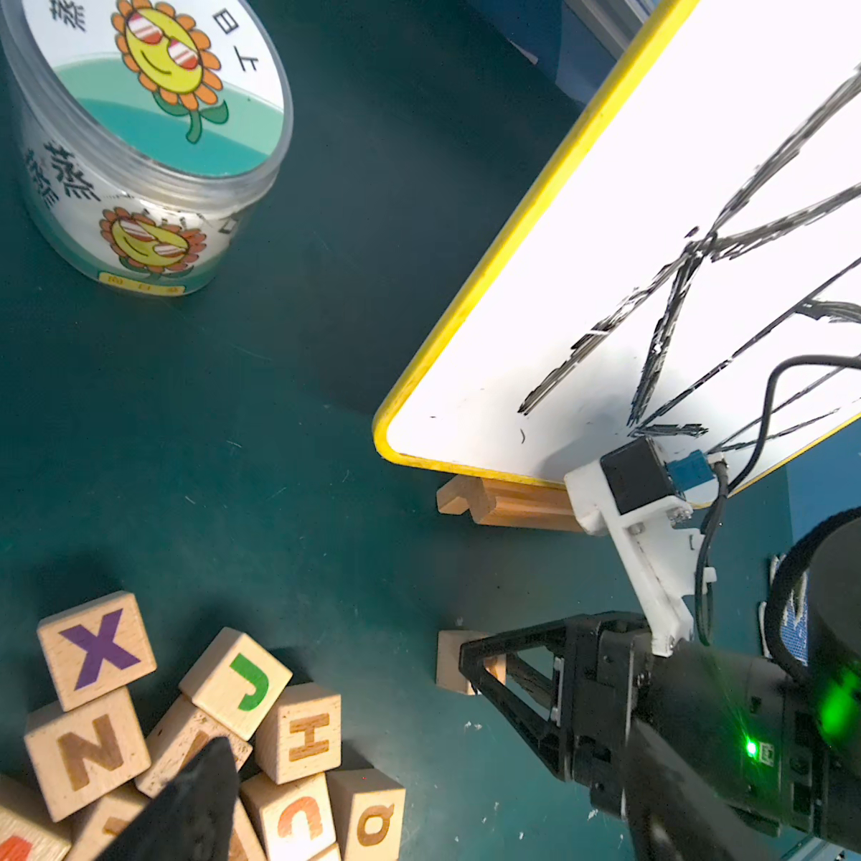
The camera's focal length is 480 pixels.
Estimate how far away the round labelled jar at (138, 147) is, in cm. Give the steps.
Actual size ≈ 8.8 cm
Edge pixels: (19, 147), (287, 147)
Apparent size = 287 - 19 = 268 px
Distance from the camera = focal length * actual size / apparent size = 480 * 8.8 / 268 = 15.8 cm
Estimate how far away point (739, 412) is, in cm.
28.5
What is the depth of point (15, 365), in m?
0.19
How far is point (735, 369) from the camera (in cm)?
24.7
